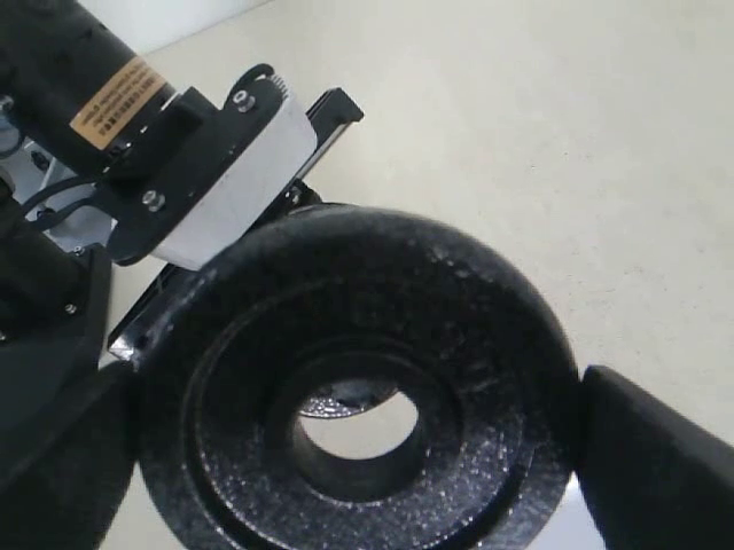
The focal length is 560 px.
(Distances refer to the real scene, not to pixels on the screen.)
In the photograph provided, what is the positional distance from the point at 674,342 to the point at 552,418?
0.323m

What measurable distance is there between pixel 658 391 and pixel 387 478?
13.18 inches

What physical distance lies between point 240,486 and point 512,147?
47.0 centimetres

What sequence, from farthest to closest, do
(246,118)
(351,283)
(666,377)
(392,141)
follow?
(392,141) → (666,377) → (246,118) → (351,283)

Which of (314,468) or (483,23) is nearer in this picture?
(314,468)

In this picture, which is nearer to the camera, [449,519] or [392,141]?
[449,519]

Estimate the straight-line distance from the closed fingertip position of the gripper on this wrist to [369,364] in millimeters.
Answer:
31

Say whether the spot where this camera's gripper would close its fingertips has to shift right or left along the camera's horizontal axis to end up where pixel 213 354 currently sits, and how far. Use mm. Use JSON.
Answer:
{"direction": "left", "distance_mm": 24}

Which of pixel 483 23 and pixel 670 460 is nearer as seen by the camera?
pixel 670 460

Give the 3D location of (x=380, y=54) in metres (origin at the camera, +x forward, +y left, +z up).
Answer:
(0.678, -0.018, 0.236)

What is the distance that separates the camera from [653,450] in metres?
0.080

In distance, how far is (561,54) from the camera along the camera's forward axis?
0.579 m

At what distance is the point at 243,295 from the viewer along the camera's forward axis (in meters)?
0.090

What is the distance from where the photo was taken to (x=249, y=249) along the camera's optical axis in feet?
0.298

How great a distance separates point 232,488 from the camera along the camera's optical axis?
0.096 m

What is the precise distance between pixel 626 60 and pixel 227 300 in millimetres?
562

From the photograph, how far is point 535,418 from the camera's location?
0.094 m

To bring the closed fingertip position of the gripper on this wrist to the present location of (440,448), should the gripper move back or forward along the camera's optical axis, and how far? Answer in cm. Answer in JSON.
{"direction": "back", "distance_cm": 2.4}

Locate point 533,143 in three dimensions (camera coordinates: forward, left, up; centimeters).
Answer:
(51.3, -15.3, 9.7)

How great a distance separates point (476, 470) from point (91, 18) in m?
0.200

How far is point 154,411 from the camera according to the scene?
0.093 metres

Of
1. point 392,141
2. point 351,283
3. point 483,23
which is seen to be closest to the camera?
point 351,283

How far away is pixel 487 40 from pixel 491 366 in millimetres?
606

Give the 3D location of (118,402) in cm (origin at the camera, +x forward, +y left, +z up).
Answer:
(9.0, 3.9, -2.4)

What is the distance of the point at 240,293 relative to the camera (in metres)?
0.090

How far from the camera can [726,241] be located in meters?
0.400

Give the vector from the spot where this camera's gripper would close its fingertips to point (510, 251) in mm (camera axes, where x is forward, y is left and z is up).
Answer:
(329, -116, 32)
